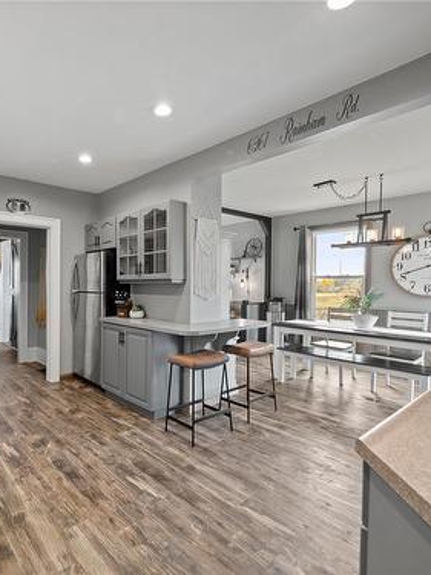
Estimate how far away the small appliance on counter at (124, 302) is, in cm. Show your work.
Endpoints: (123, 283), (123, 317)
True size ≈ 40.5 cm
Size in the image = 317 - 283 = 34 px
Focal length ≈ 350 px
Depth = focal length × true size / size in the image = 350 × 40.5 / 34 = 416.9 cm
